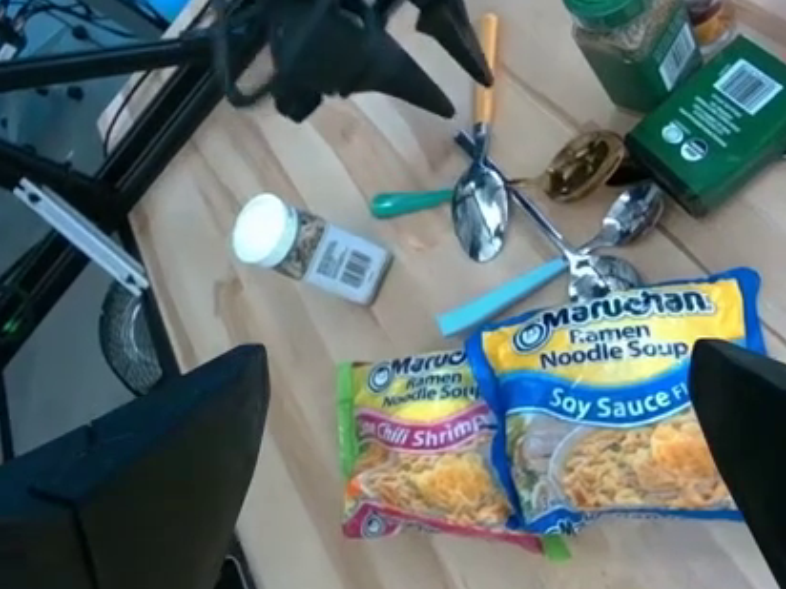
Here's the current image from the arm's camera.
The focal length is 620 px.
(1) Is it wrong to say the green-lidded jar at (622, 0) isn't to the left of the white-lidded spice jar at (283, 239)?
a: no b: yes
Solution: a: no
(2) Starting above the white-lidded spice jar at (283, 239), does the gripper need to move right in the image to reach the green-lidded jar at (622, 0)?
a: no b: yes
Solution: b: yes
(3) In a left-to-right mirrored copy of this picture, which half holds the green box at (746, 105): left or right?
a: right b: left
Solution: b: left
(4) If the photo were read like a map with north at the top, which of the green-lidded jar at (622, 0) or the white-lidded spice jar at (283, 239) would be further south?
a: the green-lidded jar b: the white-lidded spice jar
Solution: b: the white-lidded spice jar
